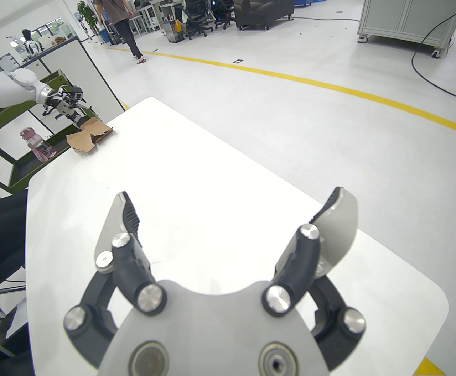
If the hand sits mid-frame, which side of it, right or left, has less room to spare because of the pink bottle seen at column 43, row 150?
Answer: Left.
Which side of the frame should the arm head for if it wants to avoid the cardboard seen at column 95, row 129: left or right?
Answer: Right.
